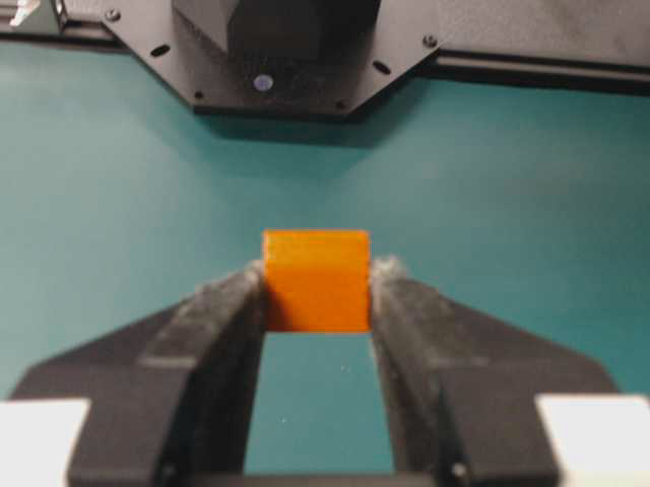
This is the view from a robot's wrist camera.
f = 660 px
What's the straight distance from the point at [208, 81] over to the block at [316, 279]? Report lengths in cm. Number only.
21.7

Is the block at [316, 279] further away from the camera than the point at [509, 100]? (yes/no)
no

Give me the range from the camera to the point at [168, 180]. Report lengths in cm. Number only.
33.8

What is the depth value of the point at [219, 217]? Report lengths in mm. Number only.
330

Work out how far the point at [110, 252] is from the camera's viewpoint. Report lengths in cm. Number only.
31.5

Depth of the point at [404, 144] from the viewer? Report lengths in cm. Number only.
36.4

